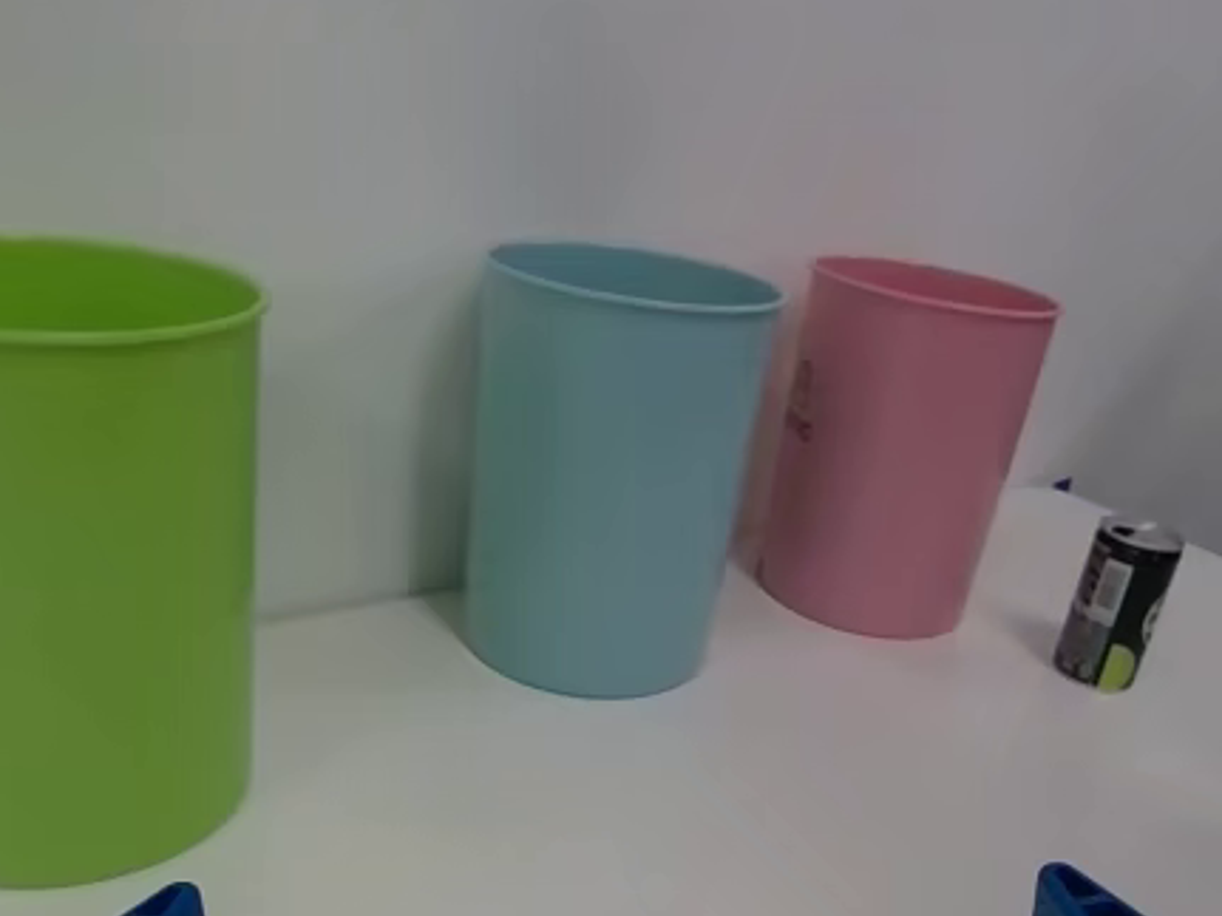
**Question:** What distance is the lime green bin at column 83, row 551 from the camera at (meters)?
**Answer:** The camera is 0.37 meters from the lime green bin at column 83, row 551.

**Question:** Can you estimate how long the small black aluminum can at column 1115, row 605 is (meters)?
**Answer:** I'd say 0.10 meters.

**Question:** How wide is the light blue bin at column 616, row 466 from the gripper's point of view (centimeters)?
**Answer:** 14 centimeters

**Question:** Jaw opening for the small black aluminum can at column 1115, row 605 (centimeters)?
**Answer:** Something like 5 centimeters.

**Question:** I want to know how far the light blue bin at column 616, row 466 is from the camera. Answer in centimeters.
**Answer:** Close to 53 centimeters.

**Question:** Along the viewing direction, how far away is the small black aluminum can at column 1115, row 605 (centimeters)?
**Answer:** Around 66 centimeters.

